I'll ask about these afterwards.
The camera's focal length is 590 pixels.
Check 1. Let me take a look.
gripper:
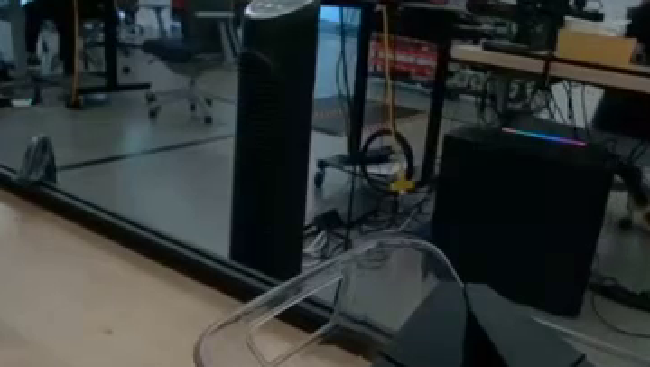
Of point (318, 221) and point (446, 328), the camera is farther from point (318, 221).
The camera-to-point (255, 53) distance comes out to 1.02 meters.
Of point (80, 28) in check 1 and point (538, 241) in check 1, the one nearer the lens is point (538, 241) in check 1.
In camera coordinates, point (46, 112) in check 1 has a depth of 4.24 meters.
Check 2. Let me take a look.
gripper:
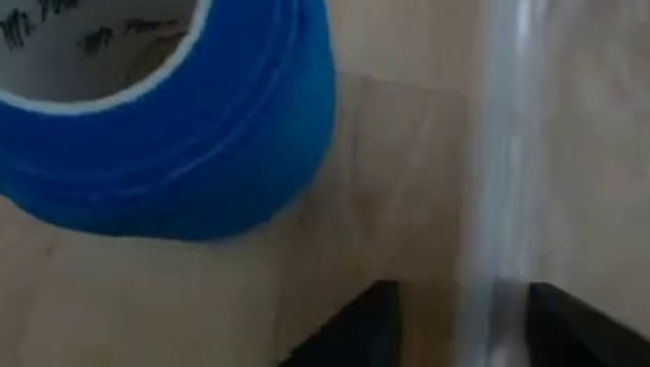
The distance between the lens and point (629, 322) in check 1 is 1.95 meters.
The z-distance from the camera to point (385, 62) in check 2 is 0.11 meters.
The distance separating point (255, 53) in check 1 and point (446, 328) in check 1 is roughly 0.98 meters.
